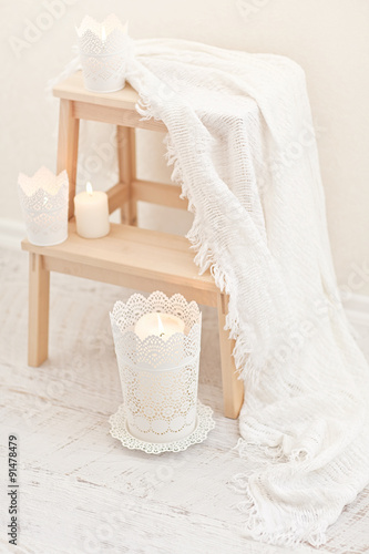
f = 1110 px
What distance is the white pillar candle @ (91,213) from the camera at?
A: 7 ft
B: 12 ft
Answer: A: 7 ft
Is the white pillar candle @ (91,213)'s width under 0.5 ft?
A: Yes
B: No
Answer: A: Yes
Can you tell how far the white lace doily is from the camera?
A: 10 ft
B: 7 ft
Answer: B: 7 ft
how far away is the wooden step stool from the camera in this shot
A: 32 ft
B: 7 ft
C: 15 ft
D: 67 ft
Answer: B: 7 ft
